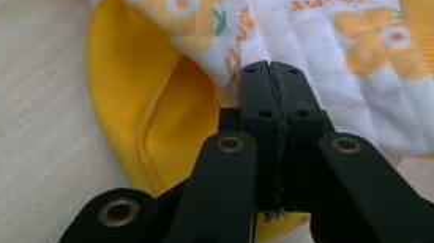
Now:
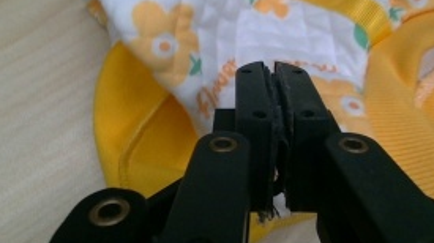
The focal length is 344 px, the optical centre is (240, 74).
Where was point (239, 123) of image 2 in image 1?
on the gripper
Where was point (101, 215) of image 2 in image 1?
on the gripper
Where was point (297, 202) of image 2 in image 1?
on the gripper
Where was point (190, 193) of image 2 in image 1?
on the gripper
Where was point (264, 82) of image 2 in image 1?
on the gripper
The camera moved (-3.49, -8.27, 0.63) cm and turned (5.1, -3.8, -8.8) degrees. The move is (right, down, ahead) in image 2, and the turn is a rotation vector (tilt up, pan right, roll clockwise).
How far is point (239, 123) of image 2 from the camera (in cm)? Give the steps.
Same point in image 1: it moves with the camera, so can't triangulate
Depth by eye ~ 7.5 cm
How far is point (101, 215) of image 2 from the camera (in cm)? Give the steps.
Same point in image 1: it moves with the camera, so can't triangulate
Depth by eye ~ 5.5 cm
